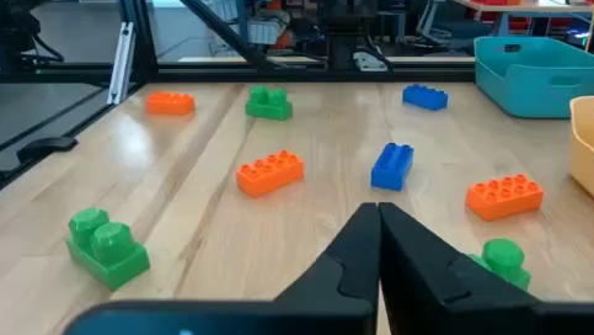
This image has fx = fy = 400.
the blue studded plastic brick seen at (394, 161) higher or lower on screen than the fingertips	higher
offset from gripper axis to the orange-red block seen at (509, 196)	right: 0.145 metres and down: 0.111 metres
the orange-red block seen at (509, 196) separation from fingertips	0.291 metres
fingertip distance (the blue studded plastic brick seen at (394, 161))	0.307 metres
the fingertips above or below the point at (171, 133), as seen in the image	below
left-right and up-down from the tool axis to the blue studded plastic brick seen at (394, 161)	right: 0.047 metres and down: 0.102 metres
